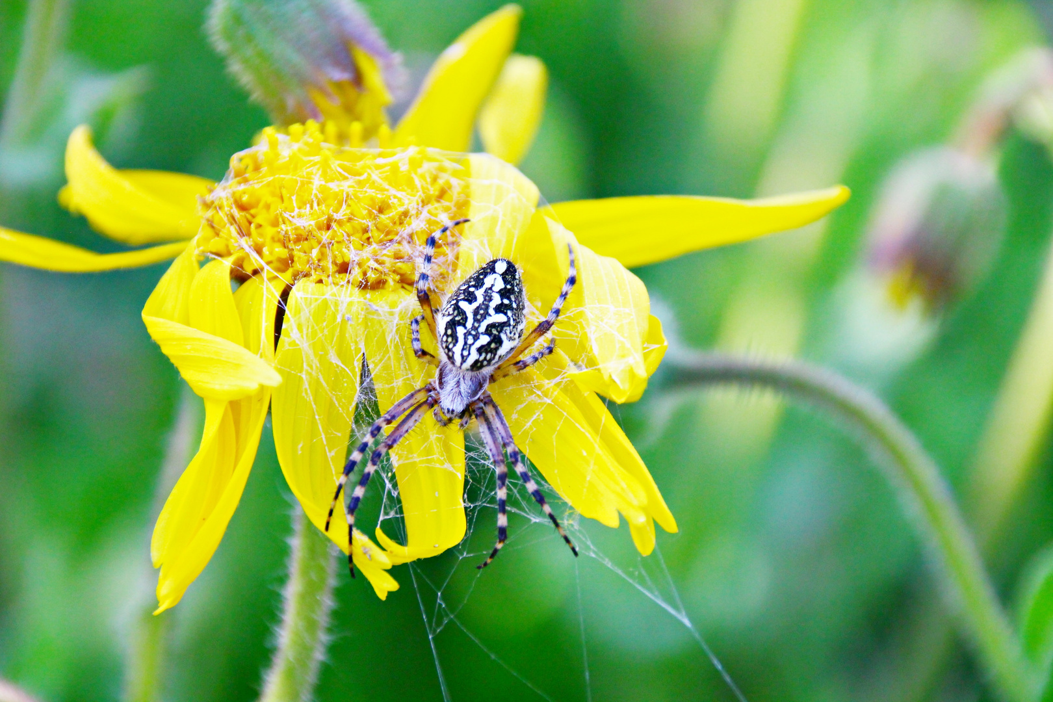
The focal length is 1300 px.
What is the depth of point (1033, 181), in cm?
15.6
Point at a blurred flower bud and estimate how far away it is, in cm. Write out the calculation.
Pixel: (936, 227)
Edge pixels: (905, 307), (964, 154)
Span in pixels = sqrt((964 - 905)^2 + (307 - 154)^2) = 164 px
True span: about 1.6 cm
Depth = focal length * true span / span in pixels = 1300 * 1.6 / 164 = 12.7 cm
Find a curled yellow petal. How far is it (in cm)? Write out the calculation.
Pixel: (324, 411)
Edge pixels: (304, 282), (380, 598)
Span in pixels = sqrt((380 - 304)^2 + (598 - 282)^2) = 325 px
True span: about 2.3 cm
Depth = focal length * true span / span in pixels = 1300 * 2.3 / 325 = 9.2 cm
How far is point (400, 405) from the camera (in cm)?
9.7
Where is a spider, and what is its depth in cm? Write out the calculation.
Pixel: (465, 377)
Edge pixels: (354, 576), (509, 260)
Span in pixels = sqrt((509 - 354)^2 + (576 - 260)^2) = 352 px
True span: about 2.7 cm
Depth = focal length * true span / span in pixels = 1300 * 2.7 / 352 = 10.0 cm
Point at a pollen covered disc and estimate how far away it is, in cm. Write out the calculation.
Pixel: (334, 210)
Edge pixels: (203, 215), (468, 207)
Span in pixels = sqrt((468 - 203)^2 + (215 - 207)^2) = 265 px
True span: about 2.0 cm
Depth = focal length * true span / span in pixels = 1300 * 2.0 / 265 = 9.8 cm
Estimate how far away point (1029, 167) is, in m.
0.158
